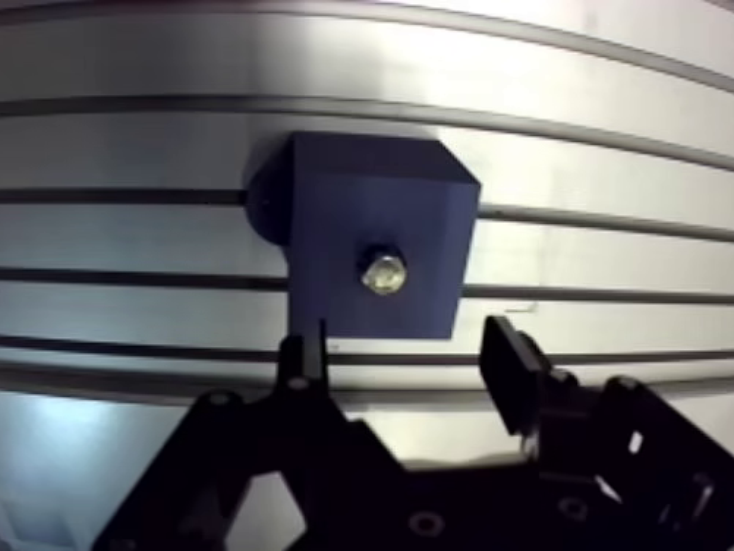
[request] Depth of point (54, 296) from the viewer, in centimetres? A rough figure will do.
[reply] Approximately 29 cm
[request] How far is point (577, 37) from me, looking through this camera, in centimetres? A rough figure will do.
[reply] Approximately 27 cm
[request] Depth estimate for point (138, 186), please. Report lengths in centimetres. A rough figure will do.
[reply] Approximately 27 cm
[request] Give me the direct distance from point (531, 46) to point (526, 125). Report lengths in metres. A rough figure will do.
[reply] Approximately 0.04 m
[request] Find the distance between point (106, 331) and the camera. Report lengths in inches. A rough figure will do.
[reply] Approximately 12 in
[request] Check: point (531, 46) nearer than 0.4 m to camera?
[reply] Yes
